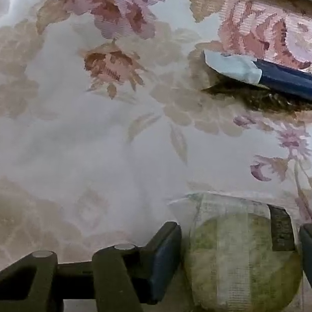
- How far into the scene is pixel (x=168, y=185), counting from the camera (cm)? No need to be exact. Reply in plain English.
- Around 19cm.
- Distance, the floral quilt located at (x=46, y=108) to the round green pastry located at (x=244, y=271) (cm)? No need to be exact. Reply in plain English.
- Just about 15cm.
- Which would the camera see as farther away: the round green pastry located at (x=244, y=271) or the floral quilt located at (x=46, y=108)? Reply in plain English.
- The floral quilt is more distant.
- depth check: pixel (x=119, y=271) vs pixel (x=164, y=185), which is farther
Reply in plain English.
- Farther: pixel (x=164, y=185)
- Next, the distance between pixel (x=112, y=130) and pixel (x=219, y=153). Use cm. No need to be exact. Reply in plain English.
- roughly 6cm
- Where along the depth axis is pixel (x=63, y=71), counting from the camera (cm)? No need to be exact. Reply in plain English.
- It's about 23cm away.
- Estimate how far from the lens pixel (x=219, y=153) is. Use cm. No need to be exact. Reply in plain English.
- Approximately 22cm.
